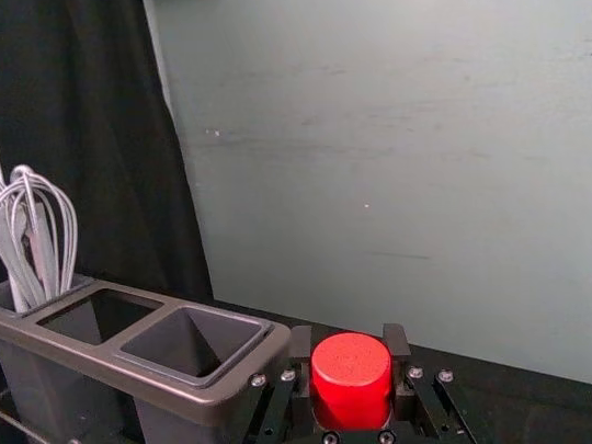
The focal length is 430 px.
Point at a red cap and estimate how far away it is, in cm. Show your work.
Pixel: (352, 364)
Edges: (312, 381), (390, 381)
Size in the image = 390 - 312 = 78 px
Actual size ≈ 2.4 cm
Depth = focal length · actual size / size in the image = 430 · 2.4 / 78 = 13.2 cm
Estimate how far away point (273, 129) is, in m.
0.81
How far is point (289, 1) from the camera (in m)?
0.72
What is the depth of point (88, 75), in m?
0.78
